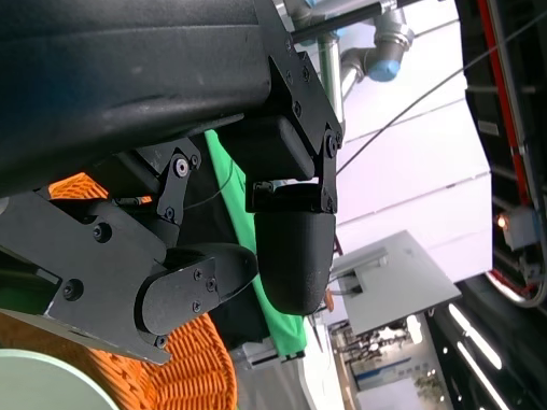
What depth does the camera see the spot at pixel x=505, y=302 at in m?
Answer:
around 4.67 m
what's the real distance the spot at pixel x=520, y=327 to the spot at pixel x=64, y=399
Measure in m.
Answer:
around 5.22 m
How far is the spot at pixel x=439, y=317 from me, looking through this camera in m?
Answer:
around 4.39 m
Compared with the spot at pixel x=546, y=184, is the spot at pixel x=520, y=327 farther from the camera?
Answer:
yes
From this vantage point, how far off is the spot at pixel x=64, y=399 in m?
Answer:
around 0.21 m
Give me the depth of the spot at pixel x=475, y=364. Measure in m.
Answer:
around 4.49 m
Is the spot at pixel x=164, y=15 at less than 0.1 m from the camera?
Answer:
yes
